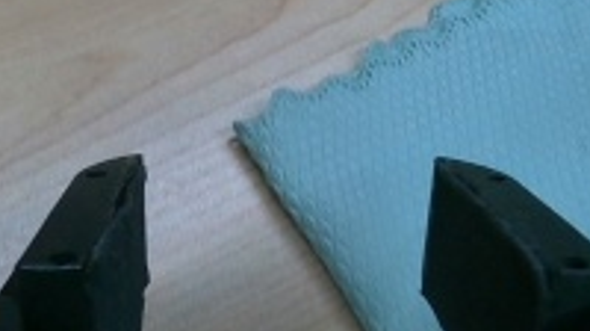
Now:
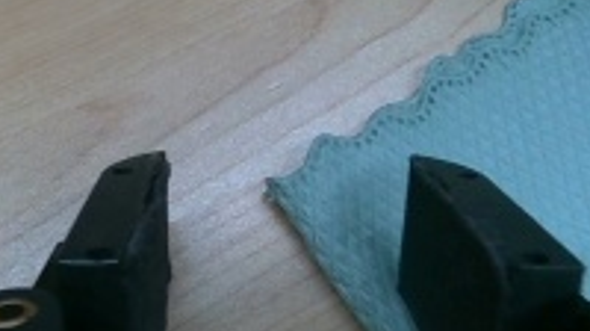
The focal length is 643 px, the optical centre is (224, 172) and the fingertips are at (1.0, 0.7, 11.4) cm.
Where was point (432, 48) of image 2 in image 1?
[371, 35]
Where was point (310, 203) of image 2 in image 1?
[269, 143]
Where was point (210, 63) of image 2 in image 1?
[190, 31]
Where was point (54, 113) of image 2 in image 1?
[56, 60]
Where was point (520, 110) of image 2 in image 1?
[437, 90]
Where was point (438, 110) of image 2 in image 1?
[374, 82]
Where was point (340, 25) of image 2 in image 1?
[298, 10]
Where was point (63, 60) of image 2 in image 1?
[64, 18]
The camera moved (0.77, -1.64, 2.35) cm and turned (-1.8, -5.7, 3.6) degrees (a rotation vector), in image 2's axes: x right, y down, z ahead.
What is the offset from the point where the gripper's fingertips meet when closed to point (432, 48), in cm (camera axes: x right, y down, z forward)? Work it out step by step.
Match in image 1: (371, 35)
Lens distortion: small
Without the rotation = (371, 35) rotated by (1.8, 5.7, -3.6) degrees = (431, -2)
Shift in y = -2 - 48 = -50 px
Pixels from centre = -2 - 172 = -174 px
Depth = (focal length × move down - pixels from centre × move ahead) / shift = (643 × (-1.64) - (-174) × 2.35) / (-50) = (-1054.52 - (-408.9)) / (-50) = -645.62 / (-50) = 12.9 cm
Right of the camera = (x - centre x) × depth / focal length = (432 - 224) × 12.9 / 643 = 4.2 cm
Down from the camera = (y - centre y) × depth / focal length = (48 - 172) × 12.9 / 643 = -2.5 cm
Offset = (right, down, depth) - fingertips = (4.2, -2.5, 12.9) - (1.0, 0.7, 11.4) = (3.2, -3.2, 1.5) cm
Between the fingers? no
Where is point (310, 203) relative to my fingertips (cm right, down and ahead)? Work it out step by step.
Match in image 1: (269, 143)
Lens distortion: small
Without the rotation = (269, 143) rotated by (1.8, 5.7, -3.6) degrees = (331, 117)
Shift in y = 117 - 203 = -86 px
Pixels from centre = 117 - 172 = -55 px
Depth = (focal length × move down - pixels from centre × move ahead) / shift = (643 × (-1.64) - (-55) × 2.35) / (-86) = (-1054.52 - (-129.25)) / (-86) = -925.27 / (-86) = 10.8 cm
Right of the camera = (x - centre x) × depth / focal length = (310 - 224) × 10.8 / 643 = 1.4 cm
Down from the camera = (y - centre y) × depth / focal length = (203 - 172) × 10.8 / 643 = 0.5 cm
Offset = (right, down, depth) - fingertips = (1.4, 0.5, 10.8) - (1.0, 0.7, 11.4) = (0.4, -0.2, -0.6) cm
Between the fingers? yes
